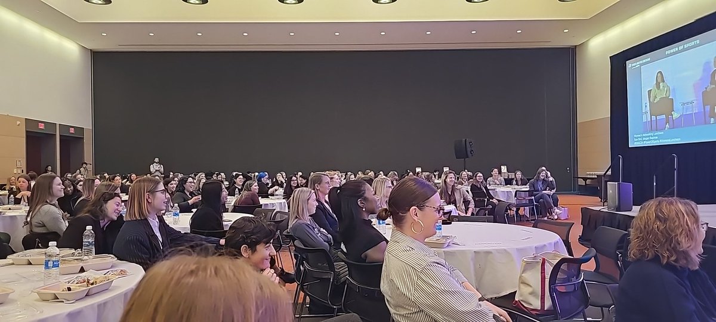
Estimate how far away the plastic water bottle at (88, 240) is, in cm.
332.2
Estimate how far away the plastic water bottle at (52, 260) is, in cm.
269.6
